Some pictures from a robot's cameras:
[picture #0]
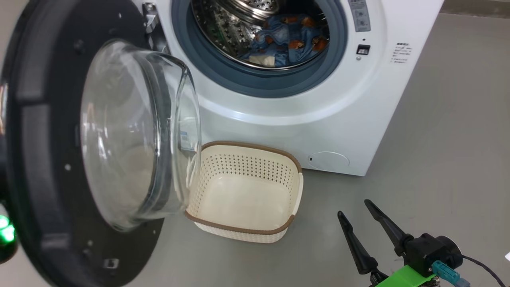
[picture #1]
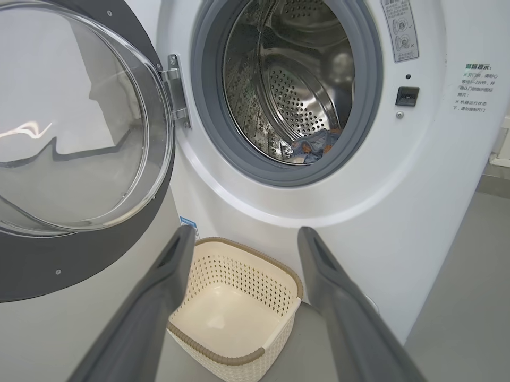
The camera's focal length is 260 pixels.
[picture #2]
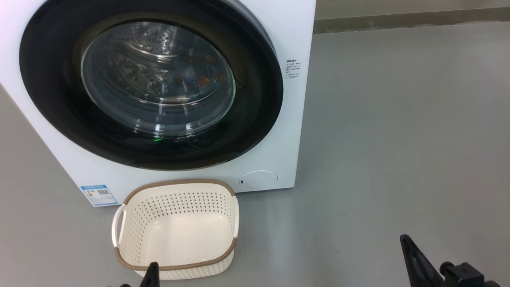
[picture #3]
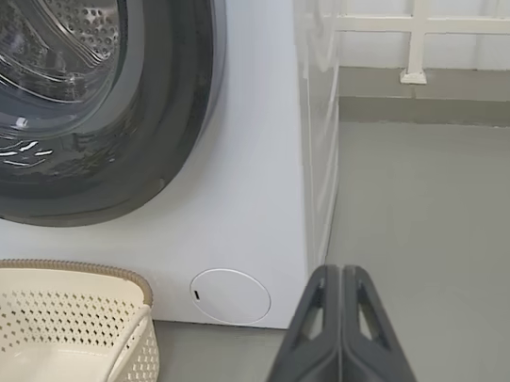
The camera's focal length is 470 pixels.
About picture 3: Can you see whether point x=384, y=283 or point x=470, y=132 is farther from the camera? Point x=470, y=132
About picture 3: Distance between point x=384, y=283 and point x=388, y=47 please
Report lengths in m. 0.770 metres
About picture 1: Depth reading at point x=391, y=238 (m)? 0.391 metres
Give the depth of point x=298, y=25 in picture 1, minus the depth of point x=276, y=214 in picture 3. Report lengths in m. 0.098 metres
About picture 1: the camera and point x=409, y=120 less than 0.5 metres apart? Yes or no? Yes
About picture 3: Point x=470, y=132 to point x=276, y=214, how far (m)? 0.804 metres
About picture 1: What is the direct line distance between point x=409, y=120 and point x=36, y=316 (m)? 0.882 metres
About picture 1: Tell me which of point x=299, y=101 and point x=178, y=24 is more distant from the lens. Point x=299, y=101
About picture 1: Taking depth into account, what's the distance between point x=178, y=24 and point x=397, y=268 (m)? 0.536 metres
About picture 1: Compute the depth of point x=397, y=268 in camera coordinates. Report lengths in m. 0.409 metres
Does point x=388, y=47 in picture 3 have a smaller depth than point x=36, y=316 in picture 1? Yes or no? No
